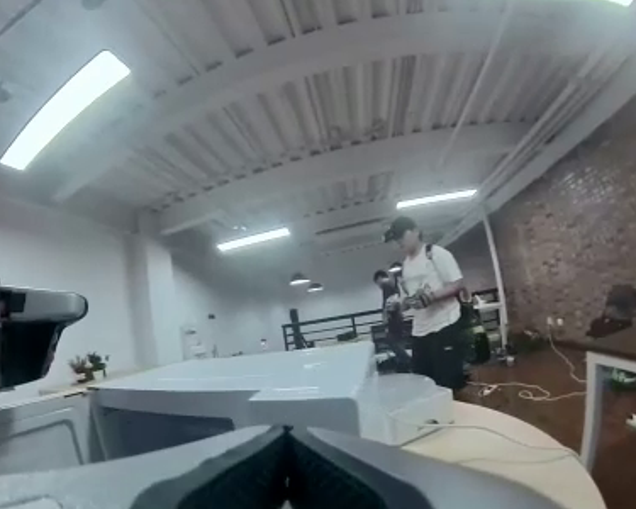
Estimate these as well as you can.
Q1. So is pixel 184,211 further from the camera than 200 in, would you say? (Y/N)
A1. N

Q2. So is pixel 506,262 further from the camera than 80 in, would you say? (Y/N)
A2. Y

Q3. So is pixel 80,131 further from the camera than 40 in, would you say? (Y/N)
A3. Y

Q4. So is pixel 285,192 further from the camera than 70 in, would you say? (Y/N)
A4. Y

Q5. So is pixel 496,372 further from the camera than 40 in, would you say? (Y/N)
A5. Y

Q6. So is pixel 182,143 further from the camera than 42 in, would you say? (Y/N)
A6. Y

